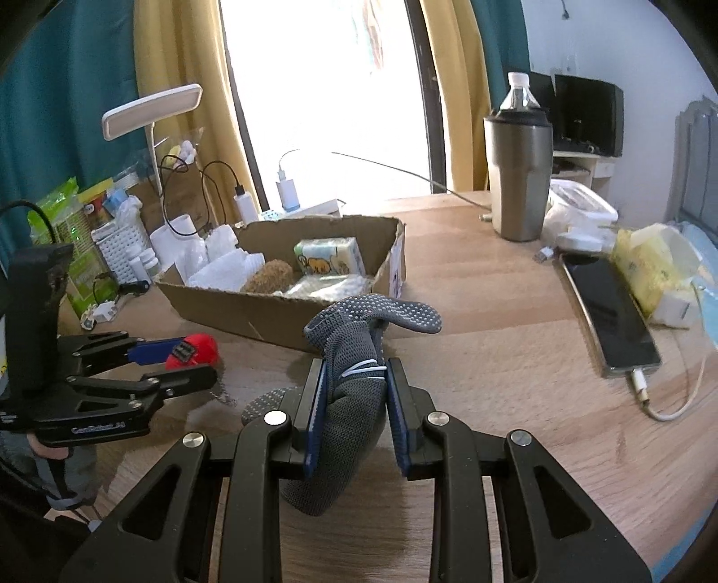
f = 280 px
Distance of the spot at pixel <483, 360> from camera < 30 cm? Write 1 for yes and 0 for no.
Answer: 1
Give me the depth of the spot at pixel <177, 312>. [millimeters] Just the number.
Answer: 326
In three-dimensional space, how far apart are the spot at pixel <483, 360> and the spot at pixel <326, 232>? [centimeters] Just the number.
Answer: 20.1
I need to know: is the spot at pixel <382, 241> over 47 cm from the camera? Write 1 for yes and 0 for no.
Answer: 0
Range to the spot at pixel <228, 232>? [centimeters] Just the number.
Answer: 29.3
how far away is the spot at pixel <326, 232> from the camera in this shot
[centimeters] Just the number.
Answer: 29.1
